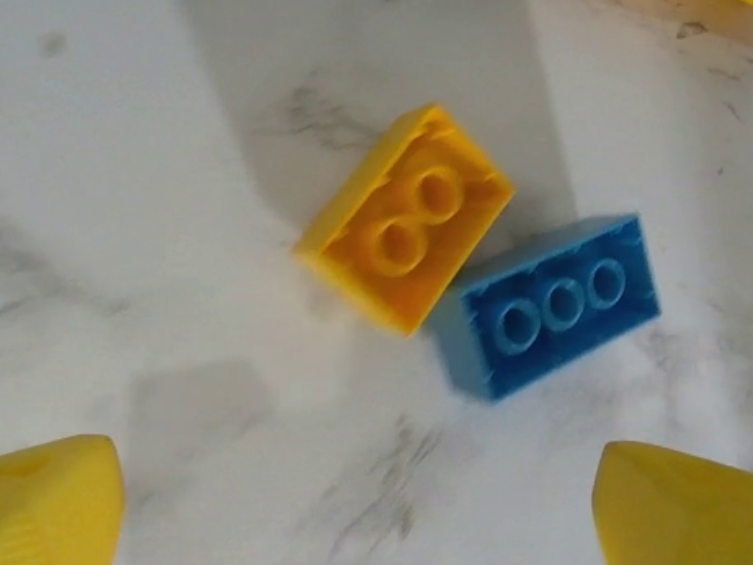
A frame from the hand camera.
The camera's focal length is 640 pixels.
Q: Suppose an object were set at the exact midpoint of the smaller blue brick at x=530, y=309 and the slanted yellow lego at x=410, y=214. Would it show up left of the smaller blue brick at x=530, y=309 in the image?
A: yes
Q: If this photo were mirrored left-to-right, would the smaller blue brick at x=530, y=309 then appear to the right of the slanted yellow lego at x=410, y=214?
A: no
